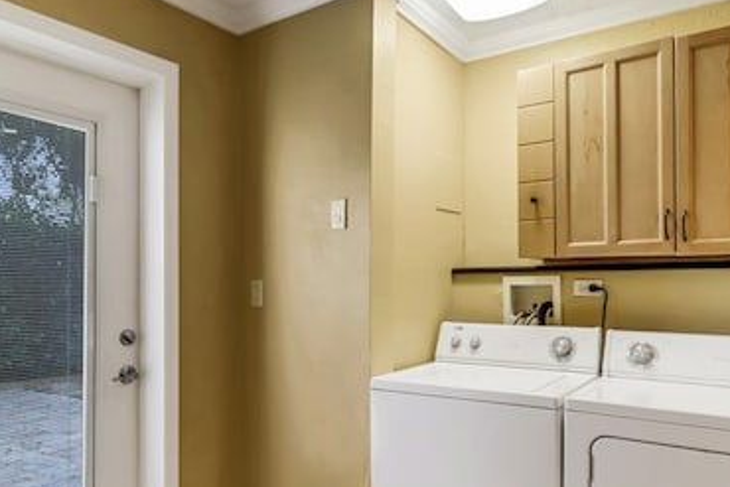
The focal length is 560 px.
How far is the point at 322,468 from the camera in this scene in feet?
7.03

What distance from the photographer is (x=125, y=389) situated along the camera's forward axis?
213 centimetres

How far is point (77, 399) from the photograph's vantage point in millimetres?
2012

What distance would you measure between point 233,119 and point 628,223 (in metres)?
1.67

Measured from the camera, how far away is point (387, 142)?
2220 millimetres

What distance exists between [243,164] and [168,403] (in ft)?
3.50

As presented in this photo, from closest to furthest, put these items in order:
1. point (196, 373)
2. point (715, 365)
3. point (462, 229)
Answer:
point (715, 365)
point (196, 373)
point (462, 229)

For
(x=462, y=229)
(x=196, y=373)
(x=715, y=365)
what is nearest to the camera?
(x=715, y=365)

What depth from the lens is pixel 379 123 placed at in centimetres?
218

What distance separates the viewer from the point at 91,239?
2.09 metres

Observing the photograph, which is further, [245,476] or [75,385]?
[245,476]

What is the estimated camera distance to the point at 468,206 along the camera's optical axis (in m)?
2.77

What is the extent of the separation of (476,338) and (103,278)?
4.94 ft

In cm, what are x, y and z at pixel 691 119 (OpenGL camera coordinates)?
(114, 42, -198)

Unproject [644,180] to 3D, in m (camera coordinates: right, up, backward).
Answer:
(1.02, 0.22, -2.05)

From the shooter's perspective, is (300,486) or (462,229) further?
(462,229)

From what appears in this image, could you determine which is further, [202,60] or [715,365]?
[202,60]

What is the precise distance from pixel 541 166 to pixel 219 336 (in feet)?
4.93

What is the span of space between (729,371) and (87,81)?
2.49m

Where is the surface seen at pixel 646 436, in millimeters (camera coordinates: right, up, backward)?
(798, -551, -1515)

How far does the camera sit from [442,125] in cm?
267

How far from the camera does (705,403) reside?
1.58 metres

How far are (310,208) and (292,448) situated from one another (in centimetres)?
99
